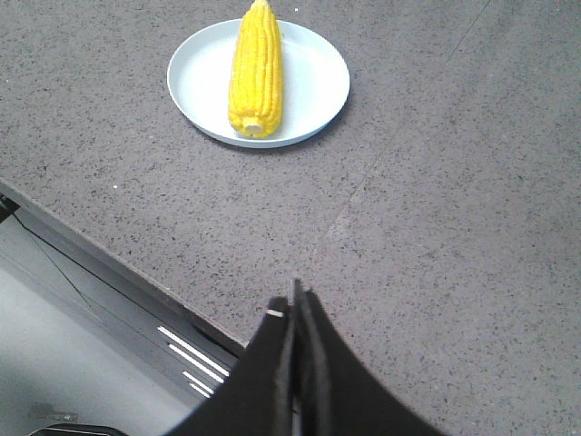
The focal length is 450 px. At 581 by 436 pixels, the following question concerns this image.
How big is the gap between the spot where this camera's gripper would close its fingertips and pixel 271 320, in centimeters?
2.1

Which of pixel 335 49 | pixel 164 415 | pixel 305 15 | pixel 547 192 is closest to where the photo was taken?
pixel 547 192

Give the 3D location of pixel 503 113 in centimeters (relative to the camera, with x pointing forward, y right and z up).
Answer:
(47.8, 22.9, 10.0)

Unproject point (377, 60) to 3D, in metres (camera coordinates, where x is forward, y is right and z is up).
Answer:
(0.512, 0.102, 0.168)

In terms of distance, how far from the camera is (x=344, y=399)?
0.070 metres

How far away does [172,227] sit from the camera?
37.3cm

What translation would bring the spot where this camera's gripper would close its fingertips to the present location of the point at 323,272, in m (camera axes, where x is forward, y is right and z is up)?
(0.244, 0.026, -0.021)

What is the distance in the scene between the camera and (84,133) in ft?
1.389

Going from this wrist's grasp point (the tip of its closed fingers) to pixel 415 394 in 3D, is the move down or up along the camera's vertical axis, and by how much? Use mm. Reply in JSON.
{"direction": "down", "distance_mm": 99}

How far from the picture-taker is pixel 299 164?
0.420 metres

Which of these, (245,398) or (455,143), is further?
(455,143)

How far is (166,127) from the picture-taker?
1.423 ft

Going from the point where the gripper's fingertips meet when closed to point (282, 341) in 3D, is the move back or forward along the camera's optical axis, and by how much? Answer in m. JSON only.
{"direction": "back", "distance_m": 0.028}

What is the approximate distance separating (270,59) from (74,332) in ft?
3.430

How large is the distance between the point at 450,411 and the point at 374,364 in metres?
0.058

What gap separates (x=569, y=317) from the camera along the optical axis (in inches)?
13.93

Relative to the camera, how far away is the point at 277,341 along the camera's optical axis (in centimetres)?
8.9

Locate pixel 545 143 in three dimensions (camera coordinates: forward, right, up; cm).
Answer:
(45.7, 26.1, 6.5)

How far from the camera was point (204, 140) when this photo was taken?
1.406 feet

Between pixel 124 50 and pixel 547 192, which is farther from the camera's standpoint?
pixel 124 50

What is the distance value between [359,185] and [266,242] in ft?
0.344

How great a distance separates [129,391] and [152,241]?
91.0cm

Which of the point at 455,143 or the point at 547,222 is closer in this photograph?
the point at 547,222

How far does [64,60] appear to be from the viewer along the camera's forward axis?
476mm

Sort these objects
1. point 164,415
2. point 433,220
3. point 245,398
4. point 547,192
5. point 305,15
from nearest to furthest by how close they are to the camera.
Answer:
point 245,398, point 433,220, point 547,192, point 305,15, point 164,415

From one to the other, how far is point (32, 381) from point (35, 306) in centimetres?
19.9
